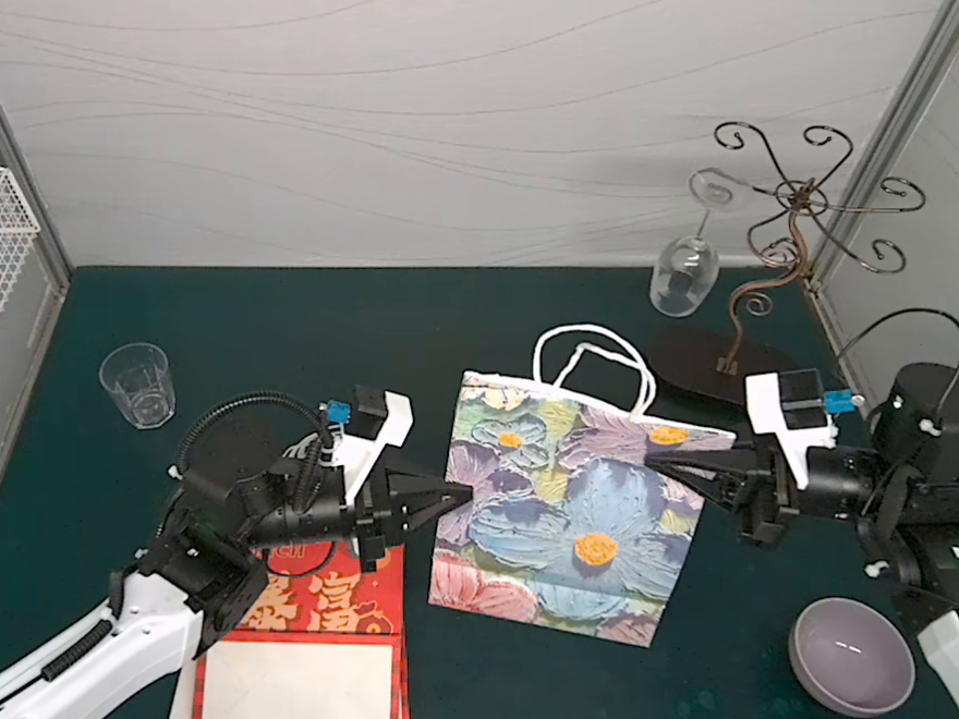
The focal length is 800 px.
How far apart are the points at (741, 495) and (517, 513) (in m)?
0.18
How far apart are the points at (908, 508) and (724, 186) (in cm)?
42.2
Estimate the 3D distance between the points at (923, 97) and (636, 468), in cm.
72.8
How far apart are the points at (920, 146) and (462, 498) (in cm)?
81.8
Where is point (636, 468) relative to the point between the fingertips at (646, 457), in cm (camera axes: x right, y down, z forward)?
-0.3, 1.2, 1.7
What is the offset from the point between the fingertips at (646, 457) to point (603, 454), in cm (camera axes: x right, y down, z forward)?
-3.2, 0.0, 1.1
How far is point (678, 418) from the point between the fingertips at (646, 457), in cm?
4.9
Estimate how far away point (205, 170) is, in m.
1.13
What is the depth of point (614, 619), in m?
0.72
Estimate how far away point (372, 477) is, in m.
0.63
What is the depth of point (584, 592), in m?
0.72
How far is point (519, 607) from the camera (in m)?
0.73
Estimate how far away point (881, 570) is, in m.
0.54
